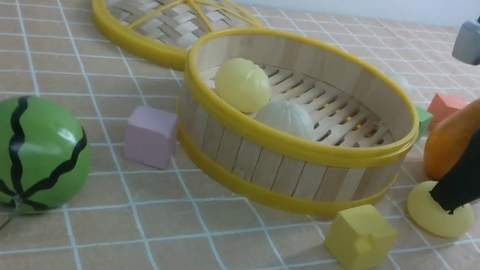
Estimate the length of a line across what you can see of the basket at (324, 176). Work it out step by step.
True size ≈ 19.7 cm
Opposite edges: (184, 87), (403, 160)
Size in pixels = √((403 - 184)² + (160 - 87)²) = 231 px
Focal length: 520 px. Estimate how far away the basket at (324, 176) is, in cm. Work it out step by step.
Depth = focal length · true size / size in pixels = 520 · 19.7 / 231 = 44.3 cm
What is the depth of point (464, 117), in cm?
49.0
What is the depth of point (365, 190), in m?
0.44
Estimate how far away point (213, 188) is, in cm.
43.1
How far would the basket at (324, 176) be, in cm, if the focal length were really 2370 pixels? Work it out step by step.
Depth = focal length · true size / size in pixels = 2370 · 19.7 / 231 = 202.1 cm
